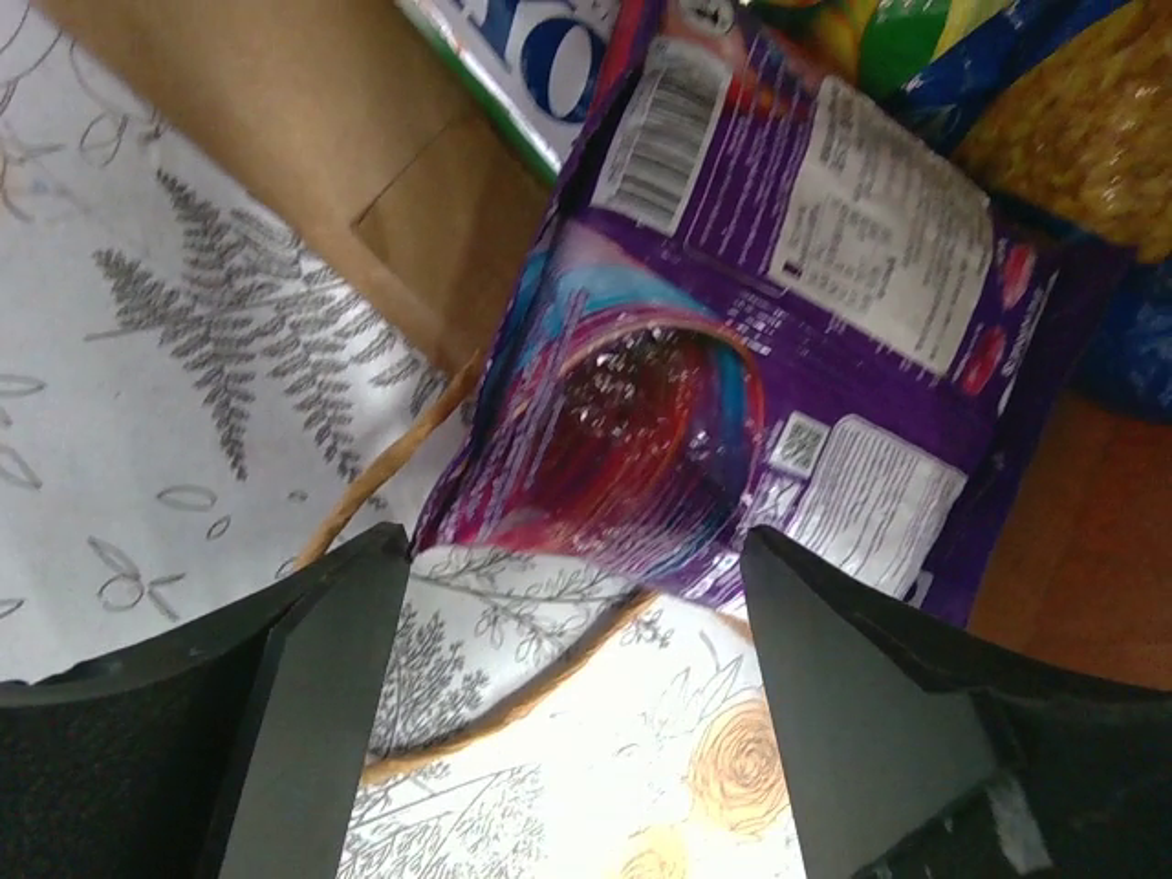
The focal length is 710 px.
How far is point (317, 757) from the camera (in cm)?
10.1
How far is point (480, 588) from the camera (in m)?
0.164
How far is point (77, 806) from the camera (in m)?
0.057
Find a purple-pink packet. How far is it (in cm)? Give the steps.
Pixel: (779, 325)
Endpoints: (692, 598), (883, 116)
Apparent size = sqrt((883 - 692)^2 + (598 - 116)^2) = 518 px
Real size: about 11.6 cm
Depth = focal length * real size / apparent size = 710 * 11.6 / 518 = 15.9 cm
